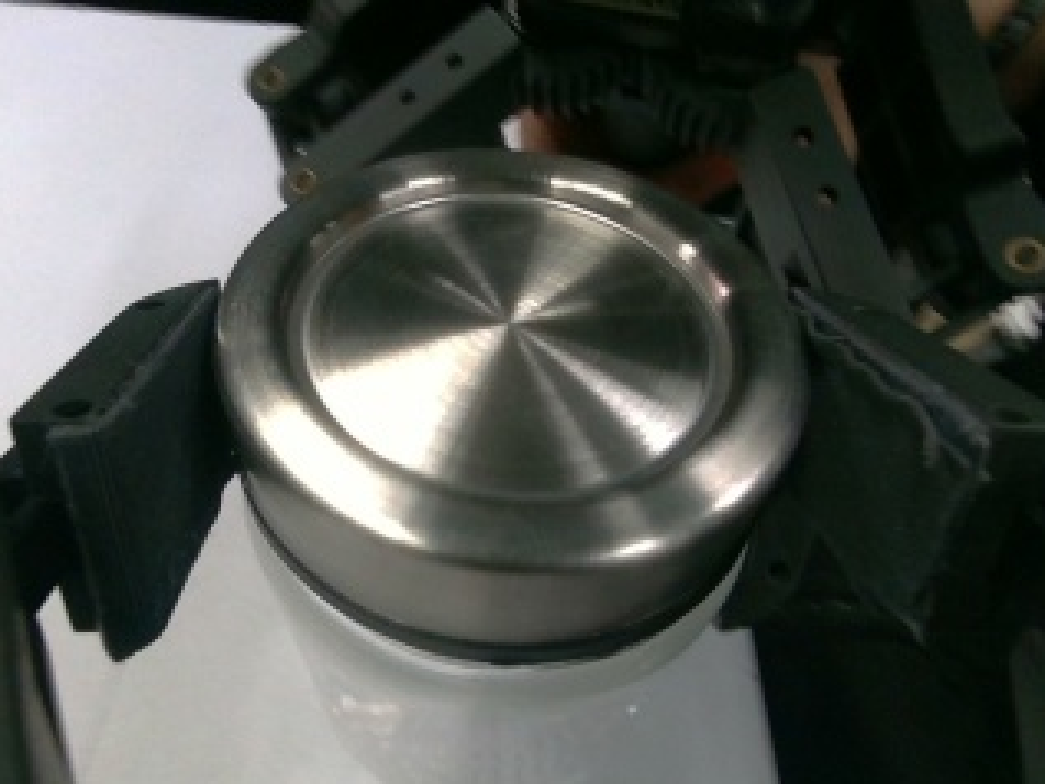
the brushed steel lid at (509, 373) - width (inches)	2.6
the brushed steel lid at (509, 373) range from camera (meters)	0.086
